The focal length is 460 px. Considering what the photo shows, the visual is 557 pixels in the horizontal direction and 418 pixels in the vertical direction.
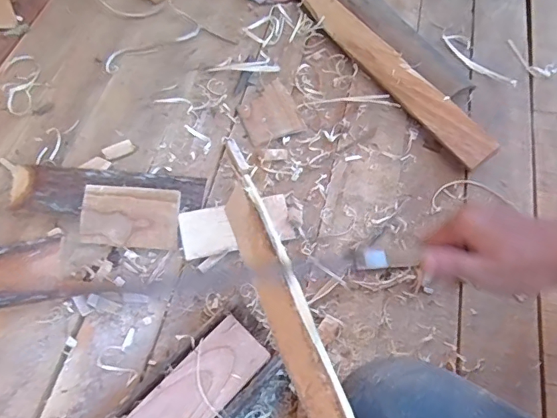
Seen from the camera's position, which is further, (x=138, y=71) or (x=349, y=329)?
(x=138, y=71)

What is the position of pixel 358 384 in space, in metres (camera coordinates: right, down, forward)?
(0.060, 0.131, 0.342)

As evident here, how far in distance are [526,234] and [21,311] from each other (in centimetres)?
53.4

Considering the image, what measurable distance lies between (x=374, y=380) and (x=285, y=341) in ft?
0.24

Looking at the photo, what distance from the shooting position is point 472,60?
2.431 feet

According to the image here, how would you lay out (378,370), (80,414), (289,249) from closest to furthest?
(378,370)
(80,414)
(289,249)

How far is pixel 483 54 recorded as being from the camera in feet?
2.45

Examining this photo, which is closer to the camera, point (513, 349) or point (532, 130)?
point (513, 349)

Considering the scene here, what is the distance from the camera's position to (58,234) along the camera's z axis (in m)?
0.58

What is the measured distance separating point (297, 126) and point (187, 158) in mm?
167

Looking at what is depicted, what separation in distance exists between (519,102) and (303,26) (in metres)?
0.36

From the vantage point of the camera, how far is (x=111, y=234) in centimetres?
57.7

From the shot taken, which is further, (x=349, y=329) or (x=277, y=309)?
(x=349, y=329)

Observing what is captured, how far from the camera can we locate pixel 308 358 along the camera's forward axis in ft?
1.09

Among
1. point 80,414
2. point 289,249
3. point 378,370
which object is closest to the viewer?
point 378,370

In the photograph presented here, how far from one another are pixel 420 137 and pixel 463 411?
17.11 inches

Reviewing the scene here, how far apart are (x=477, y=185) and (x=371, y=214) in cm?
15.2

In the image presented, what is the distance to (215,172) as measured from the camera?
641 millimetres

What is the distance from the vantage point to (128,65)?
75.0 cm

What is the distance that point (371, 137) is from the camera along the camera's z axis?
667mm

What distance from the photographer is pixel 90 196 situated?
1.913ft

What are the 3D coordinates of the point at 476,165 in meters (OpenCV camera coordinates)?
(0.263, -0.057, 0.612)

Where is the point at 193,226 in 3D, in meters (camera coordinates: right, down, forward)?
(-0.106, 0.021, 0.574)
